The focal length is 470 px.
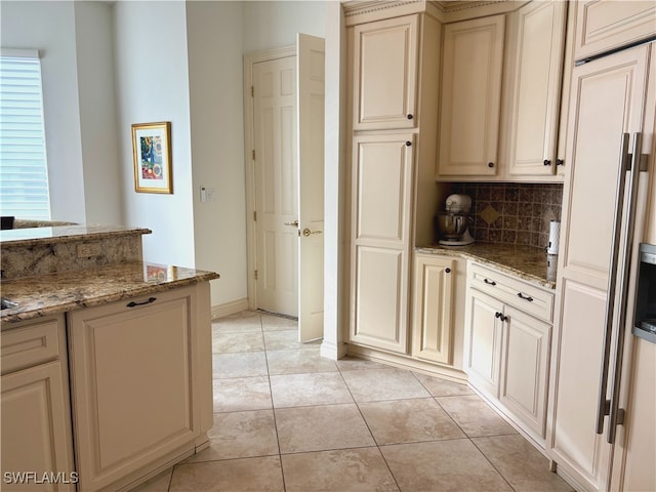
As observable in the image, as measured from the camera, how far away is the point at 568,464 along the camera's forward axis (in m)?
2.07

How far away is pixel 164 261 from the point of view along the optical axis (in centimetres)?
462

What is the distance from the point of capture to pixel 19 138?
4.76 metres

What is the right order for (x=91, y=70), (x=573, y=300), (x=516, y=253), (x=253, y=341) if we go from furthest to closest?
(x=91, y=70) > (x=253, y=341) > (x=516, y=253) > (x=573, y=300)

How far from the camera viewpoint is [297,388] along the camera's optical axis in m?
3.07

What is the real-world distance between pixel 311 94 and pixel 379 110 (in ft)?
2.35

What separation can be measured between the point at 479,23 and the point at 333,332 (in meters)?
2.32

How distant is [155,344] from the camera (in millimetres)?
2035

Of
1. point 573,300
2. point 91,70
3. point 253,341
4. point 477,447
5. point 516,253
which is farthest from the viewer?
point 91,70

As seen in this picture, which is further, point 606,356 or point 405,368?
point 405,368

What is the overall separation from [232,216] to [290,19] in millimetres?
1875

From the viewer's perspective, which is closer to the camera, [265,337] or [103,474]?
[103,474]

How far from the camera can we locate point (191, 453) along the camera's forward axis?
7.64 ft

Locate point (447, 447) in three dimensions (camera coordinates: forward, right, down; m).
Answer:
(2.43, 0.61, 1.03)

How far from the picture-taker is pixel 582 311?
1953 millimetres

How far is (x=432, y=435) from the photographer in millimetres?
2539

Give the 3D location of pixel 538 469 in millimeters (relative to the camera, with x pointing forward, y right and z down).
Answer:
(2234, 996, 1059)

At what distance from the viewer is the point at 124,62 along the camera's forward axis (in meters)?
4.68

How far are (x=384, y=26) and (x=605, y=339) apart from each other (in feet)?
7.67

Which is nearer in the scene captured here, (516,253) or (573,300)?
(573,300)

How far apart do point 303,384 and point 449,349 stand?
39.1 inches

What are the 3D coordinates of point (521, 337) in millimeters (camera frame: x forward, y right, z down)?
(2475, 1012, 480)

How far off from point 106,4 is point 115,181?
1744 millimetres
